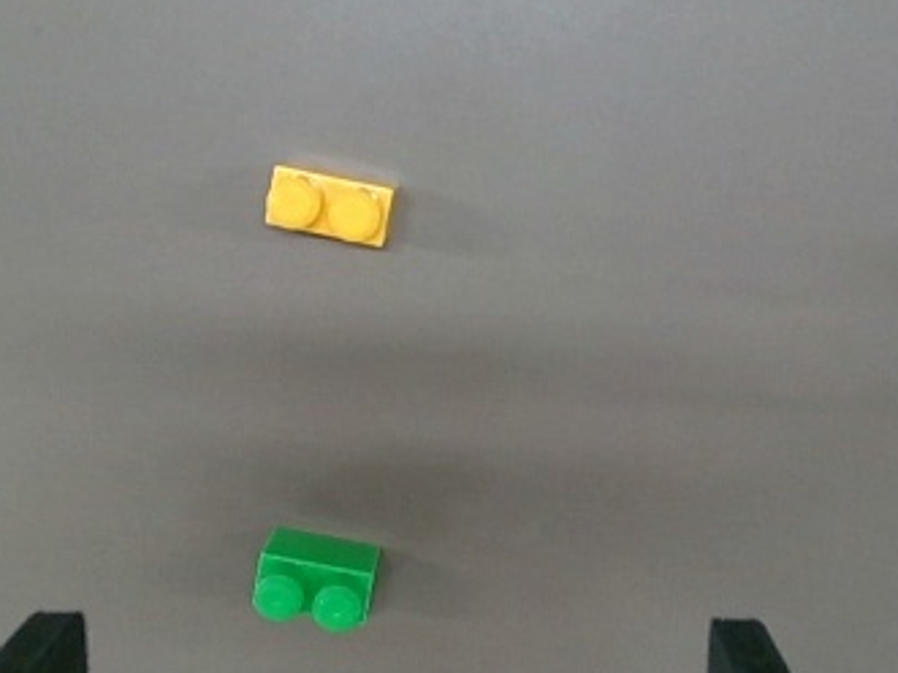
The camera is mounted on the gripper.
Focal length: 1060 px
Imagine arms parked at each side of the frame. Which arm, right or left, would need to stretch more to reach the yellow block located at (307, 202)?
Right
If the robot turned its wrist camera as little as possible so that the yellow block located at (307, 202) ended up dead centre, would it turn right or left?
Left
